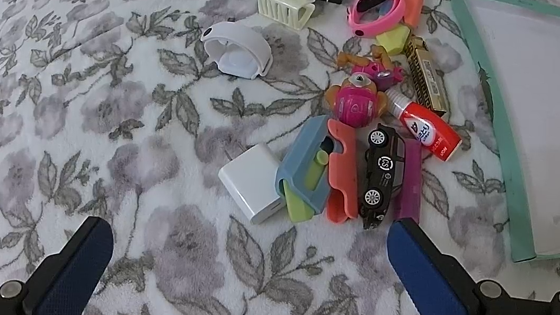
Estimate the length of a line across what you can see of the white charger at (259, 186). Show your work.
Real span ~ 4.6 cm
Opposite edges: (239, 155), (276, 211)
Span in pixels = sqrt((276 - 239)**2 + (211 - 155)**2) = 67 px
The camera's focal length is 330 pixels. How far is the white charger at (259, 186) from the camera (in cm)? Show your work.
Depth = focal length * real span / span in pixels = 330 * 4.6 / 67 = 22.7 cm
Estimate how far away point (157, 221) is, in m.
0.23
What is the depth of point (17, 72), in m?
0.35
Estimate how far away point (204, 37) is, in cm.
27.1
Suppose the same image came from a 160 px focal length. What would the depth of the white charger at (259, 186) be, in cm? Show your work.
Depth = focal length * real span / span in pixels = 160 * 4.6 / 67 = 11.0 cm
